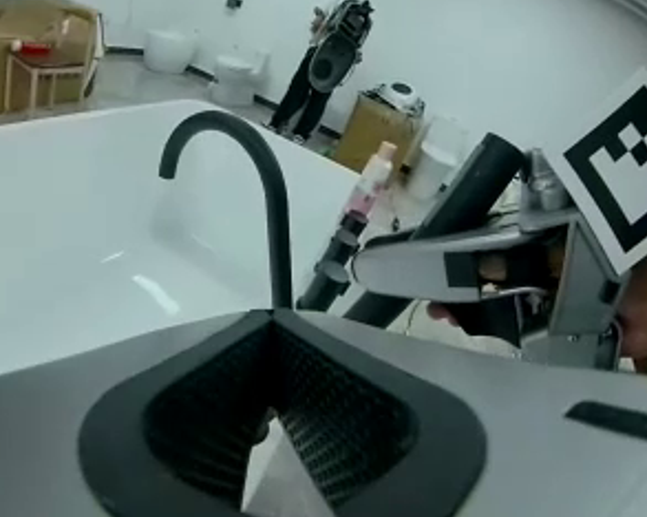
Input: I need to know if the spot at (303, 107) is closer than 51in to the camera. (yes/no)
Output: no
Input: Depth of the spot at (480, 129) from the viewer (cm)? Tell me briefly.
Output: The spot at (480, 129) appears at a camera distance of 316.4cm.
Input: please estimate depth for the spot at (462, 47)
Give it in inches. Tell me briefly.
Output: The range from the camera to the spot at (462, 47) is 109.5in.
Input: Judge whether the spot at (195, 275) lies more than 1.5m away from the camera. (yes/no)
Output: no
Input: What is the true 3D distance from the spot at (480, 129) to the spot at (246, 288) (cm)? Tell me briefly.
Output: The distance of the spot at (480, 129) from the spot at (246, 288) is about 309.4cm.
